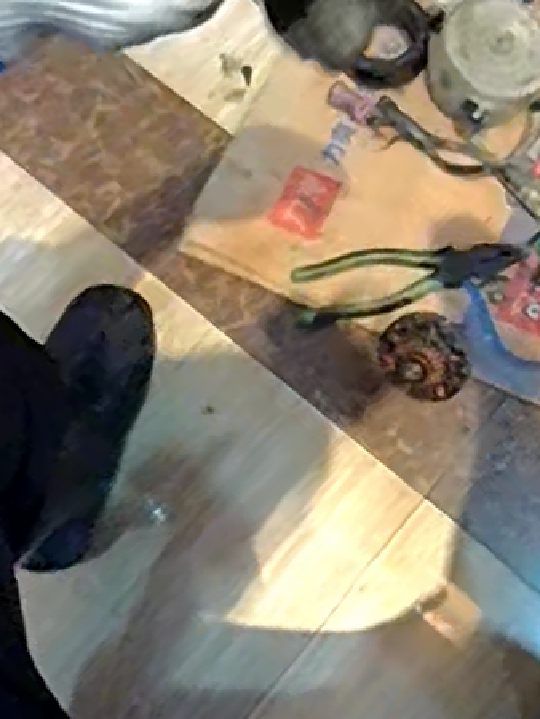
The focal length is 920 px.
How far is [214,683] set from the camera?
772 mm

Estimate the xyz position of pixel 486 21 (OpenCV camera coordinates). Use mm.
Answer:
(189, -295, 782)

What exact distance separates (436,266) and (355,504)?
22.0 cm

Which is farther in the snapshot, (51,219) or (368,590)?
(51,219)

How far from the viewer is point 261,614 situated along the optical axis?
779mm

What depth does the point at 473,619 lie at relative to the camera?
75.6 centimetres

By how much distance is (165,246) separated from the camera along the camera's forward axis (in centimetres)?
85.6

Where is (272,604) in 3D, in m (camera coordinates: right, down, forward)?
(0.003, 0.207, 0.779)

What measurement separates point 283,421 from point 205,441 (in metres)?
0.070

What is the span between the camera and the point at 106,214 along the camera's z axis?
0.875 m

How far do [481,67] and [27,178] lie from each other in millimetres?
435

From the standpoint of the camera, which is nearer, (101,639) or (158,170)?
(101,639)

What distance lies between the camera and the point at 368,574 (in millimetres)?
773

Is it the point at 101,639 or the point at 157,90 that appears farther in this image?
the point at 157,90

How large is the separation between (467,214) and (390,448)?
0.721 feet

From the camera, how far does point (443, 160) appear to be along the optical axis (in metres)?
0.827

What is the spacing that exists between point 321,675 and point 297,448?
18.8 centimetres

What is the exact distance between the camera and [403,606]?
76.2cm

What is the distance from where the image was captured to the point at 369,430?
804 mm

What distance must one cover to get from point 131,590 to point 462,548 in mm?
282

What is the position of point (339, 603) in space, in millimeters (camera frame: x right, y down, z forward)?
(59, 205, 771)
